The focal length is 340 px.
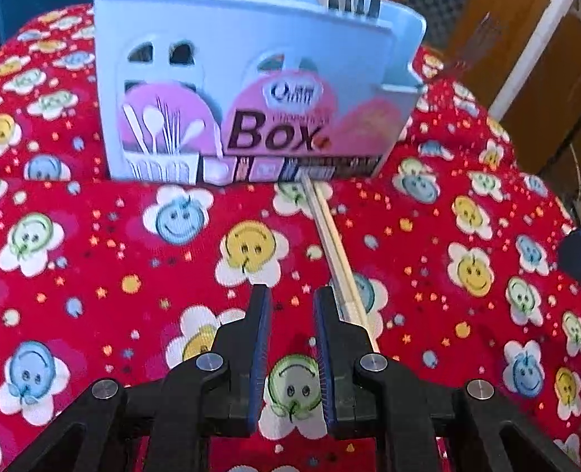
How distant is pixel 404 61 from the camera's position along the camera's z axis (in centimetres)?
20.4

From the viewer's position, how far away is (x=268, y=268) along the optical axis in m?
0.173

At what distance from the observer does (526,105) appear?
1.084 meters

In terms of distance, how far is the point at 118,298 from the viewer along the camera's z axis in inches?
5.75

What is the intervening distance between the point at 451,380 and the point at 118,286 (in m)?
0.171

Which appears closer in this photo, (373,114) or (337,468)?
(337,468)

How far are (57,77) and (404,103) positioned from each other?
27.9 cm

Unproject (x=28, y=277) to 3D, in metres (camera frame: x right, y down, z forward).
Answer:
(-0.131, 0.024, 0.136)

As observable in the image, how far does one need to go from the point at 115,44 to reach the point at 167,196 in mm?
88

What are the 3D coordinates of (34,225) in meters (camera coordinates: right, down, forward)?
(-0.141, -0.002, 0.152)

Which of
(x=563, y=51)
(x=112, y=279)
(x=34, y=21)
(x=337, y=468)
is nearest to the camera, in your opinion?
(x=337, y=468)

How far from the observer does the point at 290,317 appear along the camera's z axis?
0.161 m

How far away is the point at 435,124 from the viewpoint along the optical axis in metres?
0.296

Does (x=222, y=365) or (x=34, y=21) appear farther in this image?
(x=34, y=21)

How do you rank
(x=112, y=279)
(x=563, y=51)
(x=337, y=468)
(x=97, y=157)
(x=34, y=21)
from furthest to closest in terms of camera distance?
(x=563, y=51) → (x=34, y=21) → (x=97, y=157) → (x=112, y=279) → (x=337, y=468)

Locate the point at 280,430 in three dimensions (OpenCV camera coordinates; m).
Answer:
(-0.004, 0.082, 0.129)

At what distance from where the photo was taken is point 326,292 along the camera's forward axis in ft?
0.381

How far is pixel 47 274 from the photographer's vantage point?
0.460 feet

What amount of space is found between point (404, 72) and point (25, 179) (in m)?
0.256

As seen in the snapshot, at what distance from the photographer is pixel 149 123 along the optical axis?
0.154 metres

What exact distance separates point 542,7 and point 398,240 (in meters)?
1.485

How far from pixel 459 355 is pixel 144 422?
6.18 inches

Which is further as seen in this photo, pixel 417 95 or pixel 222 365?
pixel 417 95
